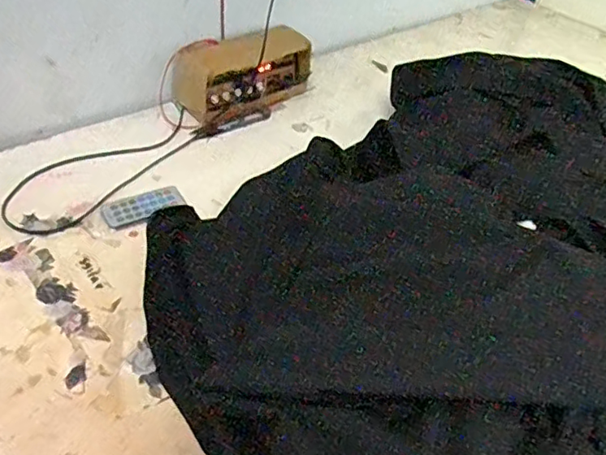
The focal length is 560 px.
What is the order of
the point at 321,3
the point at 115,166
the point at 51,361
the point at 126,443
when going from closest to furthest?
the point at 126,443
the point at 51,361
the point at 115,166
the point at 321,3

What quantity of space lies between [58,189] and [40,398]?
0.25m

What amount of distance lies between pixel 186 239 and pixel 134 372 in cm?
13.0

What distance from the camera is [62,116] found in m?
0.69

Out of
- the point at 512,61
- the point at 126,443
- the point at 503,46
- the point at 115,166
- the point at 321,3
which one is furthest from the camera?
the point at 503,46

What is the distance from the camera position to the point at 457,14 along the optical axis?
1070 mm

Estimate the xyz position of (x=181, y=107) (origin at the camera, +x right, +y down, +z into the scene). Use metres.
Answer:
(-0.165, -0.162, 0.761)

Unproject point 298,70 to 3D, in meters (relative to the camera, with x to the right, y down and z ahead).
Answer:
(-0.006, -0.222, 0.792)

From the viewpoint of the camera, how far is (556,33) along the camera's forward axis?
104.8 cm

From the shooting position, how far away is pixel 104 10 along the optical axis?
0.66 m

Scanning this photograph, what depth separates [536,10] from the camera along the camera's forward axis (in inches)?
44.18

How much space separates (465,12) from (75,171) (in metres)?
0.80

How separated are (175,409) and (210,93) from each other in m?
0.42

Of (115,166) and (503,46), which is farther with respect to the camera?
(503,46)

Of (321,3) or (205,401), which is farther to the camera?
(321,3)

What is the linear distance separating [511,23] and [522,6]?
0.335 ft

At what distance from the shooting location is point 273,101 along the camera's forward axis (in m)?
0.78

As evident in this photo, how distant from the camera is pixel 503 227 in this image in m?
0.51

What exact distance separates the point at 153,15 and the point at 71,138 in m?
0.18

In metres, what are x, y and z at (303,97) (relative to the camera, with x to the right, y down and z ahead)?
(0.001, -0.186, 0.803)

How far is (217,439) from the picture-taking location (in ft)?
1.35

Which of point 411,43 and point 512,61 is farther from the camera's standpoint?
point 411,43

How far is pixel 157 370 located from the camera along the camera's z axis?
47.3 cm
